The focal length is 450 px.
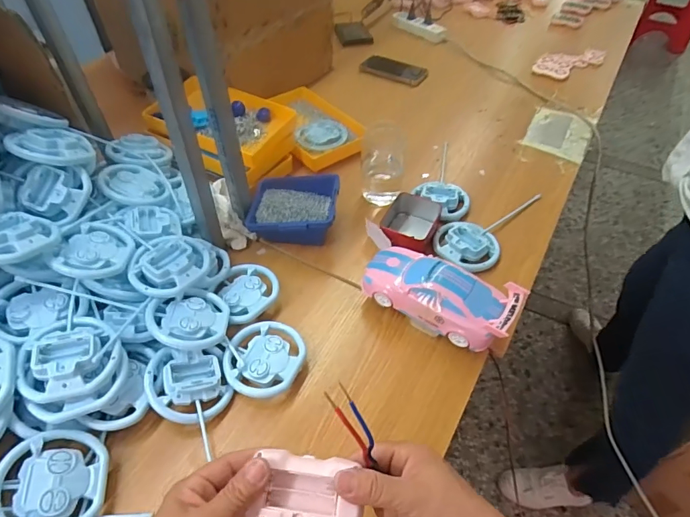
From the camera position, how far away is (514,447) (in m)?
1.134

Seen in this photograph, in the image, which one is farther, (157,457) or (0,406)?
(157,457)

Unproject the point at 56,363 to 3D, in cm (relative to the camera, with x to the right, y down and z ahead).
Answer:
(-30.6, 11.1, 47.2)

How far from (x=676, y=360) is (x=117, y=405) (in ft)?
2.804

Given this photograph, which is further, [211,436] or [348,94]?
[348,94]

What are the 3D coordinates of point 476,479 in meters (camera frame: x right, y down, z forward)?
(0.331, 0.556, 1.120)

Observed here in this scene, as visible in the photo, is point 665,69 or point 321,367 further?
point 665,69

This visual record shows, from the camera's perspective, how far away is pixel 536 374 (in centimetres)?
124.9

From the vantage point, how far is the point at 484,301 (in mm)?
541

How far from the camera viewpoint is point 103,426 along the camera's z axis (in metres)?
0.501

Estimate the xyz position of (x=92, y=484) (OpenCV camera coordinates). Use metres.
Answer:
(-0.265, 0.237, 0.466)

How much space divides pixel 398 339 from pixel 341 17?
38.72 inches

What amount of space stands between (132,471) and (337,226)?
1.453 ft

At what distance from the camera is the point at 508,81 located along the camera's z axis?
1.013 metres

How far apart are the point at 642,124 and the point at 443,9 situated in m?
0.951

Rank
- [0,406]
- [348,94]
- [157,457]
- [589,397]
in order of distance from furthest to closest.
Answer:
[589,397]
[348,94]
[157,457]
[0,406]

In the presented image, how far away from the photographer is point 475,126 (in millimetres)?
921

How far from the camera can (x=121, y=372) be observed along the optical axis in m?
0.508

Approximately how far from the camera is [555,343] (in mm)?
1287

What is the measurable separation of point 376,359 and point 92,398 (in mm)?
332

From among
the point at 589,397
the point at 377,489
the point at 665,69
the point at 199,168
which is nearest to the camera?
the point at 377,489

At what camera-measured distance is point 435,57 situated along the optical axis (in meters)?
1.107

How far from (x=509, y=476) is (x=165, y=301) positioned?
3.109 feet
